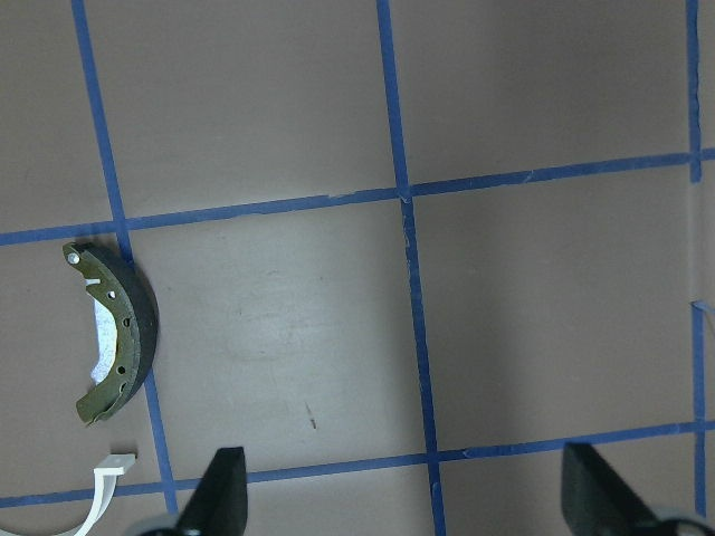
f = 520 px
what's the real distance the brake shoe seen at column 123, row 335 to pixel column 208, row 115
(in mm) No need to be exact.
About 196 millimetres.
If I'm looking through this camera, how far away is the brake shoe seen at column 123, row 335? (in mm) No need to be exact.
About 433 millimetres.
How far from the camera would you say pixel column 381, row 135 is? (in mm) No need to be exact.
About 424 millimetres.
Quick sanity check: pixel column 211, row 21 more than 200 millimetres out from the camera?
Yes.
